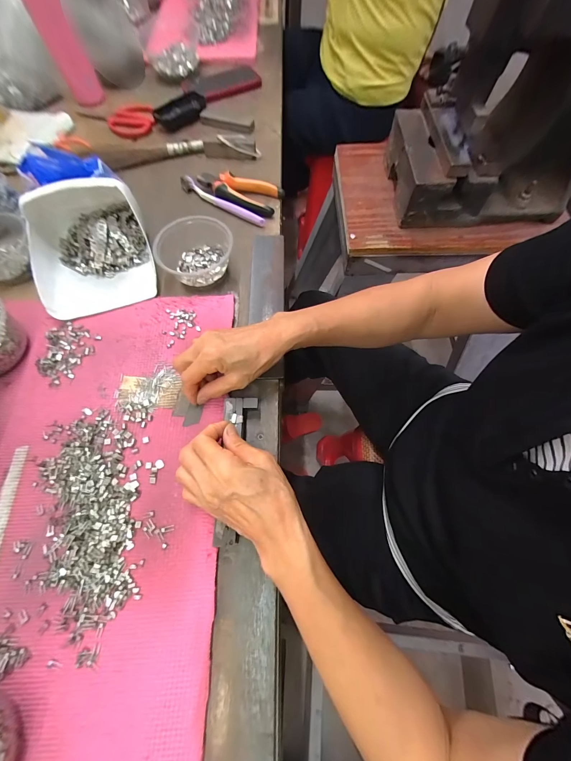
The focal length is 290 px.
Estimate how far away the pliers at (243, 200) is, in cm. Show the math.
Opposite edges: (196, 177), (274, 211)
Real size across the view ≈ 14.5 cm
Size in the image = √((274 − 196)² + (211 − 177)²) = 85 px
Depth = focal length × real size / size in the image = 290 × 14.5 / 85 = 49.5 cm
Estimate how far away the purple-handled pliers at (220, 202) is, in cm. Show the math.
Opposite edges: (180, 179), (263, 227)
Real size across the view ≈ 16.3 cm
Size in the image = √((263 − 180)² + (227 − 179)²) = 96 px
Depth = focal length × real size / size in the image = 290 × 16.3 / 96 = 49.2 cm
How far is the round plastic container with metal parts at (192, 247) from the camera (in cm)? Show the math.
Opposite edges: (152, 250), (231, 250)
Real size across the view ≈ 11.5 cm
Size in the image = 231 − 152 = 79 px
Depth = focal length × real size / size in the image = 290 × 11.5 / 79 = 42.2 cm
